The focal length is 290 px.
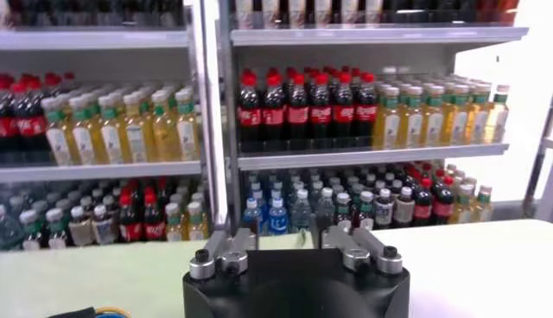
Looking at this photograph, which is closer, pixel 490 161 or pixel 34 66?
pixel 34 66

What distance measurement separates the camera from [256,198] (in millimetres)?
960

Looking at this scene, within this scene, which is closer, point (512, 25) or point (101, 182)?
point (512, 25)

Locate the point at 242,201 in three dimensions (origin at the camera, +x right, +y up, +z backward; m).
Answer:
(-0.133, -0.139, -1.016)

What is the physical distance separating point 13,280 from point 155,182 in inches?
29.17

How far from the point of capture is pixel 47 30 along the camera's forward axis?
75.1 centimetres

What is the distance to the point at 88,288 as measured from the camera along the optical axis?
0.272 metres

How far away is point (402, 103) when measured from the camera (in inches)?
35.03

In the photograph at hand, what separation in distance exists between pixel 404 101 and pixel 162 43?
28.51 inches

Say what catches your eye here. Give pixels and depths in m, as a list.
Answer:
- green cloth [95, 277]: 0.286 m

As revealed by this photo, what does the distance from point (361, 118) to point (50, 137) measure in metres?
0.905

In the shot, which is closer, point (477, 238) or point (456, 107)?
point (477, 238)

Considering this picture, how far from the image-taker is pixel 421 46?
116.5cm

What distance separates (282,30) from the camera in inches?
30.33

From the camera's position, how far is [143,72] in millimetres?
1085

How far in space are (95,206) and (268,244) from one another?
842 millimetres

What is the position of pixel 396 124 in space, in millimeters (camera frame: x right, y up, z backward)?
(362, 119, -889)

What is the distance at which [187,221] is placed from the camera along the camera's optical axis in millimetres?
940
